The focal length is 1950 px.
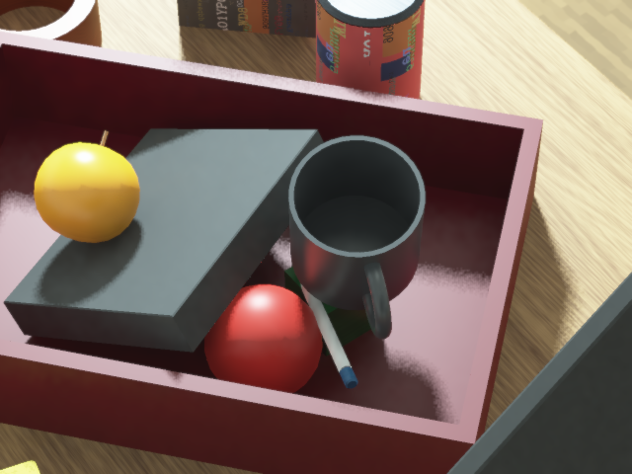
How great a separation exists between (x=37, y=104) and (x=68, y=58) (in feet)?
0.192

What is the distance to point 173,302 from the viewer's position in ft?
3.793

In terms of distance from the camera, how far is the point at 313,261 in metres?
1.166

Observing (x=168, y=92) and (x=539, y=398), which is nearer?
(x=539, y=398)

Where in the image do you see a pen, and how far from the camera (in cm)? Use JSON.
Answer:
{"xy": [331, 340], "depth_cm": 118.2}

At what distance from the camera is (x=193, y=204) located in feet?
4.049

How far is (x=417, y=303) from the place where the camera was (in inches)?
50.06

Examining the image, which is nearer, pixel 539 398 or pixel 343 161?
pixel 539 398

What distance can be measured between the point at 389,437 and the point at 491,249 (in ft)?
0.704

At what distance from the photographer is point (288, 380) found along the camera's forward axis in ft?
3.881

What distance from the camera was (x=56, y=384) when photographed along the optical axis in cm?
116.8

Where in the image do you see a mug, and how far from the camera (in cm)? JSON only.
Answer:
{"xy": [356, 216], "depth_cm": 123.2}

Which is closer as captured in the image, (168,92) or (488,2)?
(168,92)

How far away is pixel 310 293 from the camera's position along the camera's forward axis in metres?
1.213

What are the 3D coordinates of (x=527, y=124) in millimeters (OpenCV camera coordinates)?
(138, -73, 1274)

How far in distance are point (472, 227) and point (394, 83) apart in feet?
0.373

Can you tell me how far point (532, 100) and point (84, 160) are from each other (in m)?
0.355

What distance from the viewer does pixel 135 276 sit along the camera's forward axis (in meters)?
1.196

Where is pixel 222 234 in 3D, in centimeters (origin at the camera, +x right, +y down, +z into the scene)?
(-5.7, -0.2, 119.3)
